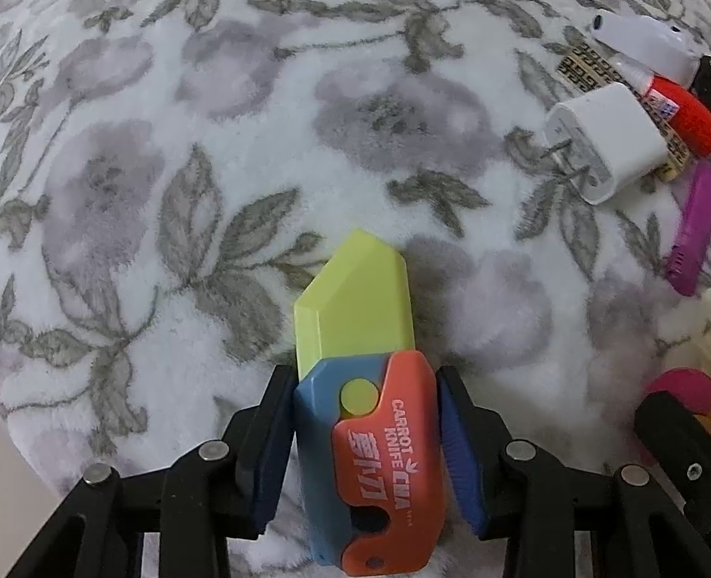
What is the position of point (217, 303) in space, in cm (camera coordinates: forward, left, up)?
(13.0, 4.7, -0.5)

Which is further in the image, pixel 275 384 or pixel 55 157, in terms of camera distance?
pixel 55 157

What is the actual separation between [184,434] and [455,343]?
9.8 cm

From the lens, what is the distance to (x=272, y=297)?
13.1 centimetres

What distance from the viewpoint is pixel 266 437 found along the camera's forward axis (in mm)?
86

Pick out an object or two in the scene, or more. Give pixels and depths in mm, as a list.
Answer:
- carrot knife toy (370, 413): 103 mm

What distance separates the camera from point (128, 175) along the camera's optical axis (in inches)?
5.38

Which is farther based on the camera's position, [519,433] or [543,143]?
[543,143]

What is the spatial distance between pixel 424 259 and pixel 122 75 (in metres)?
0.16

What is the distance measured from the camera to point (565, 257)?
0.14 meters

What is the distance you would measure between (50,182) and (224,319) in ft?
0.36

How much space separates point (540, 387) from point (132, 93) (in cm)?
20.9

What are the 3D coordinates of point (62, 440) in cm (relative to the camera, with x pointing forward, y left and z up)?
(11.7, 11.6, -6.1)

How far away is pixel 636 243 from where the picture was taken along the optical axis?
14.0 cm

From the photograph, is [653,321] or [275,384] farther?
[653,321]

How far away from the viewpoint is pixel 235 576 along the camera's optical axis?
11.1cm

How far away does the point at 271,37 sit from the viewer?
150 mm

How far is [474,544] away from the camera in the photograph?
0.382 feet
